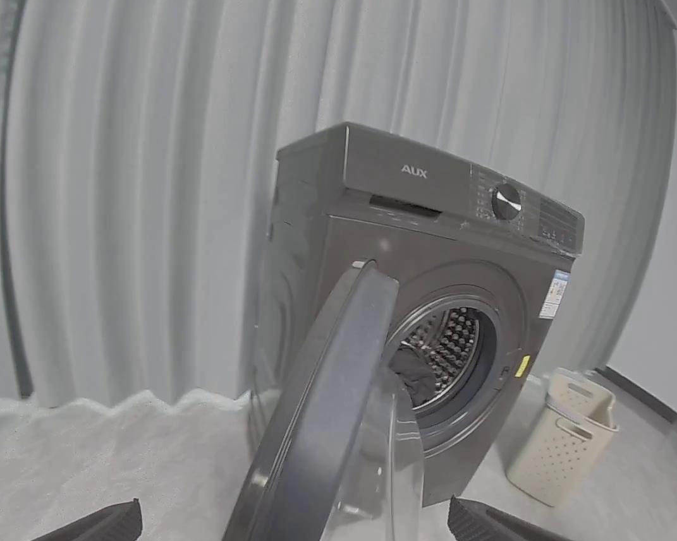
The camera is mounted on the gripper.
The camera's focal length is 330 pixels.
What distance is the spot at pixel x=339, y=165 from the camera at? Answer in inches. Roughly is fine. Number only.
17

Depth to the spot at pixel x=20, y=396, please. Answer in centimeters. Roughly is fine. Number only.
70

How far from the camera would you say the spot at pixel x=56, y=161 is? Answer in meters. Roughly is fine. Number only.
0.66

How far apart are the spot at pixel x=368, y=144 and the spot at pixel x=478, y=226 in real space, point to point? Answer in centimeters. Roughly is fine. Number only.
23

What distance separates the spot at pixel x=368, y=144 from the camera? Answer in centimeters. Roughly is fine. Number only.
43

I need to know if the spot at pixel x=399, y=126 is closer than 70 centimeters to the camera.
no

